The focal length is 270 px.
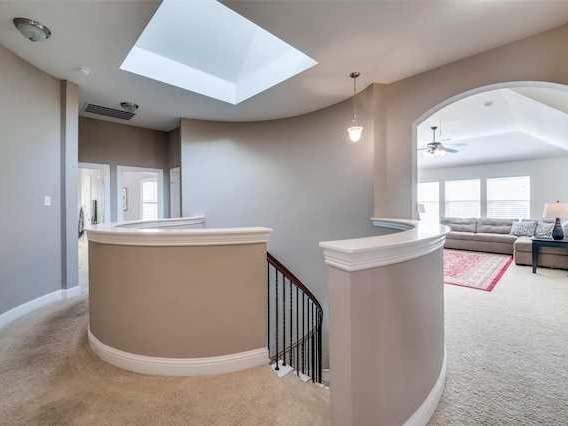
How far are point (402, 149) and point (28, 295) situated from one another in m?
4.82

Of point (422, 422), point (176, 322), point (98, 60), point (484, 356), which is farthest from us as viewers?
point (98, 60)

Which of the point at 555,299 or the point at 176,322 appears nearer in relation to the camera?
the point at 176,322

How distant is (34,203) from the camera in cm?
302

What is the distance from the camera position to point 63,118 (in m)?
3.39

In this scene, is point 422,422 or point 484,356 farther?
point 484,356

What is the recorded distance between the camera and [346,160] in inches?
166

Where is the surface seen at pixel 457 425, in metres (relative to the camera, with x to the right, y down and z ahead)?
(0.95, 1.16, 1.55)

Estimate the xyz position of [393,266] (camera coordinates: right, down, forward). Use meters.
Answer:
(0.51, 0.25, 1.31)

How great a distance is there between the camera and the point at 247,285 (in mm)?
2001

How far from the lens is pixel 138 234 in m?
1.93

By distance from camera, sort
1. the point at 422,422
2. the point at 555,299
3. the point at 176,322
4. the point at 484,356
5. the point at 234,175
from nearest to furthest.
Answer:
the point at 422,422 < the point at 176,322 < the point at 484,356 < the point at 555,299 < the point at 234,175

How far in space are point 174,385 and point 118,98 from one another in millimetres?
4061

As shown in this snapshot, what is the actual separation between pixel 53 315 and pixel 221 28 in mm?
3976

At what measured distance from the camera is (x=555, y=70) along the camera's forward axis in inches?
106

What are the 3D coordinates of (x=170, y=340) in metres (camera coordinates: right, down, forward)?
(-0.81, 0.91, 1.92)

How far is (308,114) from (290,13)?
97.6 inches

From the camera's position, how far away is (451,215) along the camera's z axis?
9.67 meters

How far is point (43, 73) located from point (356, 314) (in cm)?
429

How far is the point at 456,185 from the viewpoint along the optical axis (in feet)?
31.5

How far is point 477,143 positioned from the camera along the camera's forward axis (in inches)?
283

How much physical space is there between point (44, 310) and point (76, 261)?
71 centimetres

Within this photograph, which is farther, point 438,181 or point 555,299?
point 438,181
